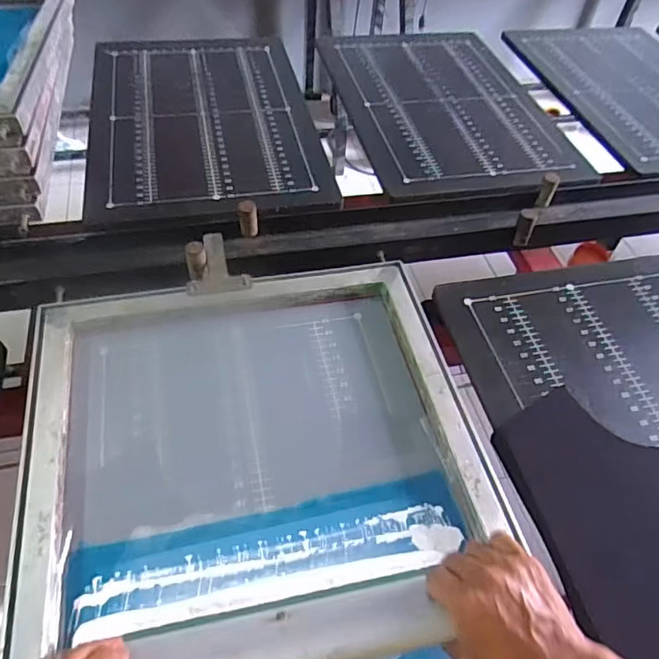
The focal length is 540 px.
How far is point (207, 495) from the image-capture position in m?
0.551

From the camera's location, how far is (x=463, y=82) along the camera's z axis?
1.087 m

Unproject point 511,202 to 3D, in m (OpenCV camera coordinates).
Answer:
(0.288, -0.200, 0.854)

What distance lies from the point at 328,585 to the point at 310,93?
2.191m

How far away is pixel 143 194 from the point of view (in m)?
0.827

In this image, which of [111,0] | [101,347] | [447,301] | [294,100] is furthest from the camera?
[111,0]

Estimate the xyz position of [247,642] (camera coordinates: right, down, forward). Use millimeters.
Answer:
(-61, 233, 404)

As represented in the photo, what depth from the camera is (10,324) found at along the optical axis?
770mm

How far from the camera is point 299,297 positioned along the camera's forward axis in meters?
0.707

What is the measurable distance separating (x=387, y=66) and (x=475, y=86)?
0.612 feet

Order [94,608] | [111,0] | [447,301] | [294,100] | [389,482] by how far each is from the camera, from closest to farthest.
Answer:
[94,608] < [389,482] < [447,301] < [294,100] < [111,0]

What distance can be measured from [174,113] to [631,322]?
2.688 ft

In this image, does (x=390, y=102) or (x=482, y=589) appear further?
(x=390, y=102)

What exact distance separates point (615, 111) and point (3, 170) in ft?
3.512

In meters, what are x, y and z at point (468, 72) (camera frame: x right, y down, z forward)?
(0.289, -0.535, 1.126)

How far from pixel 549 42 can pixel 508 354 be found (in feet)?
3.075

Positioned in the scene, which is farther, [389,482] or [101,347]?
[101,347]

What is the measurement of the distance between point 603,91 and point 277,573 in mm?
1132

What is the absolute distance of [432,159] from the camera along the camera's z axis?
936 mm

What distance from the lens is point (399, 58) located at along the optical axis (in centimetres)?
114.9

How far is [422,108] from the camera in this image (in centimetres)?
103.6

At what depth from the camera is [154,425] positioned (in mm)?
599

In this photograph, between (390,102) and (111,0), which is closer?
(390,102)
